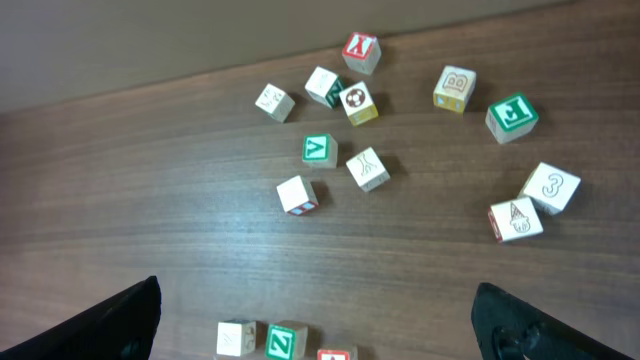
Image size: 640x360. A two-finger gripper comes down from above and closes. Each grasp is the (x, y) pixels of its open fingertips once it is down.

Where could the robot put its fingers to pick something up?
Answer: [[340, 118], [382, 98]]

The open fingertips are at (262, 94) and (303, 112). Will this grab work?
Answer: Yes

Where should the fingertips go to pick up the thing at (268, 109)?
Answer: [[263, 121], [295, 92]]

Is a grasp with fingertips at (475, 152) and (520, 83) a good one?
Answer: Yes

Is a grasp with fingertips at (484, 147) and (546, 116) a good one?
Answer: Yes

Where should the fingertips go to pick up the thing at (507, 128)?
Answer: [[476, 140], [544, 110]]

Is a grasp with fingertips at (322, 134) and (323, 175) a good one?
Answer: Yes

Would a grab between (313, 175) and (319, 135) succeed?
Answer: Yes

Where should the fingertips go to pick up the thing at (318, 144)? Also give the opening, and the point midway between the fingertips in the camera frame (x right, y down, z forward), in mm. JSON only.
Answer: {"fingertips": [[325, 130], [329, 179]], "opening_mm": 58, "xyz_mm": [12, -28, 363]}

